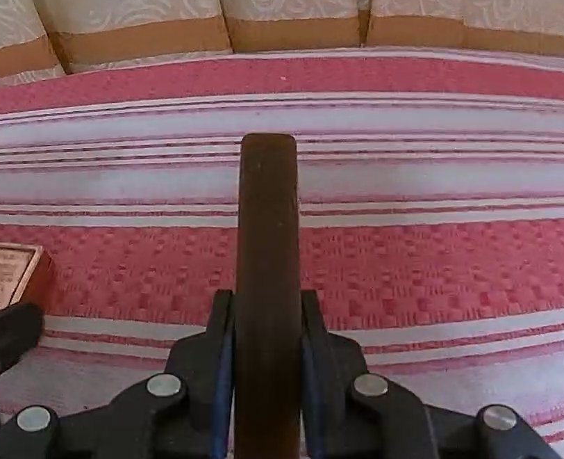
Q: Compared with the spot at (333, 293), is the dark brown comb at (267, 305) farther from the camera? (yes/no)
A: No
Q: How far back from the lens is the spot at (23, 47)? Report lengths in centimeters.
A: The camera is separated from the spot at (23, 47) by 29.1 cm.
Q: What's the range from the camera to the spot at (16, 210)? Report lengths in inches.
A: The camera sees the spot at (16, 210) at a depth of 8.1 in.
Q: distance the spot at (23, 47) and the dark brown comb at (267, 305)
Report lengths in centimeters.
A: Between the spot at (23, 47) and the dark brown comb at (267, 305), the distance is 33.4 cm.
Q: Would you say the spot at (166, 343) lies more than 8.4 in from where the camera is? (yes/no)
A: No
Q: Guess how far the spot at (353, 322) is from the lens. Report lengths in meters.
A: From the viewpoint of this photo, the spot at (353, 322) is 0.159 m away.
